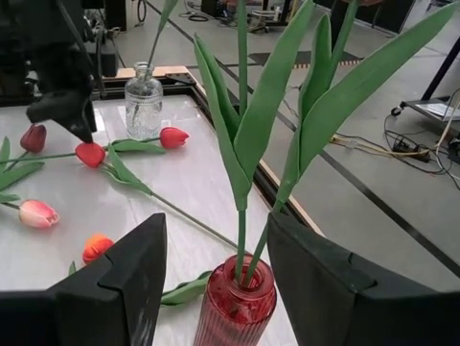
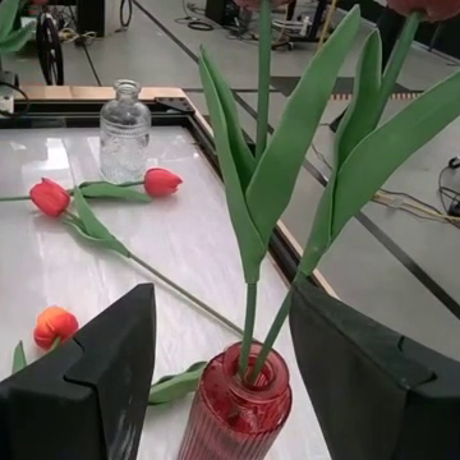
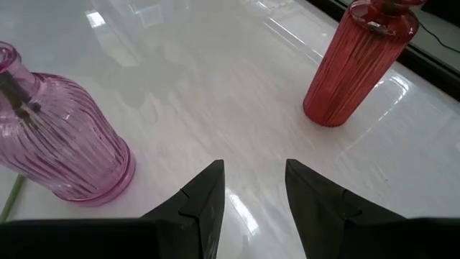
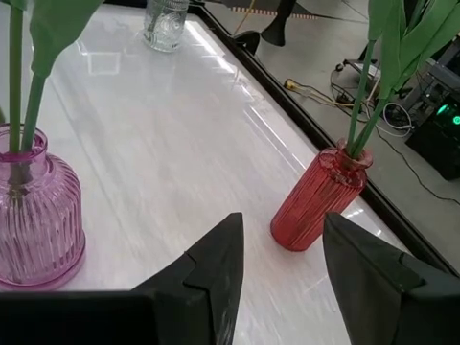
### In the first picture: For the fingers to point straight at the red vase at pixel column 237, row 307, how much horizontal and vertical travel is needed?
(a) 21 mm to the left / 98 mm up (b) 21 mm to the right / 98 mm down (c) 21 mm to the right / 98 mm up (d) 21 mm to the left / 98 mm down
b

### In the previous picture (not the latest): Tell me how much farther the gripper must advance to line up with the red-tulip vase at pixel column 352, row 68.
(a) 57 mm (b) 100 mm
b

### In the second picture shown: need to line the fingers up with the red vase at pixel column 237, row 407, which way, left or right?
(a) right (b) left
a

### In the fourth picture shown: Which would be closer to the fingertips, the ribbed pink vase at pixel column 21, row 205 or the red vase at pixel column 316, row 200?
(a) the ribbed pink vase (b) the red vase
a

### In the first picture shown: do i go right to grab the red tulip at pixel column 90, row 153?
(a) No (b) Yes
a

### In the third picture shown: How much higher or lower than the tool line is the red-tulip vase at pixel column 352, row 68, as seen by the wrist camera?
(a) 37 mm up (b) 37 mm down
a

